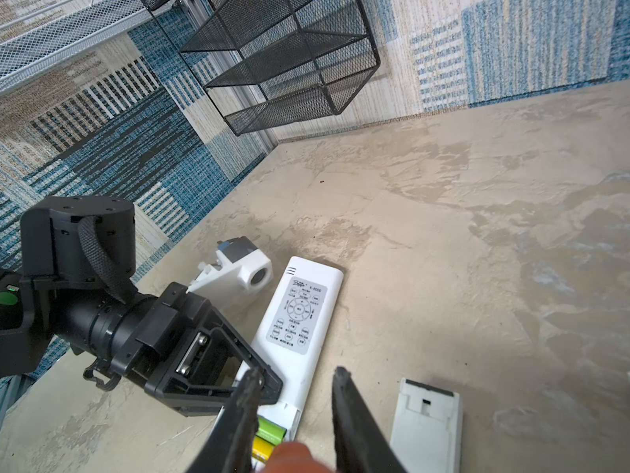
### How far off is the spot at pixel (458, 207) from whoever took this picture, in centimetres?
26.4 centimetres.

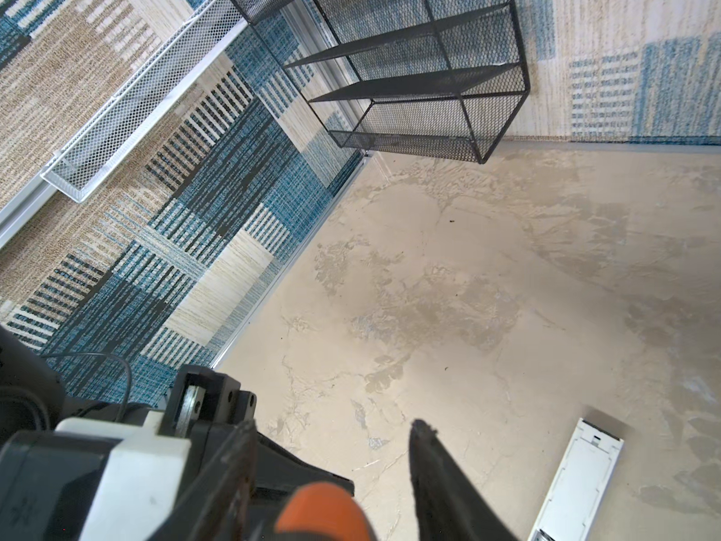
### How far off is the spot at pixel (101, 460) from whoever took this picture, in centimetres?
7.6 centimetres.

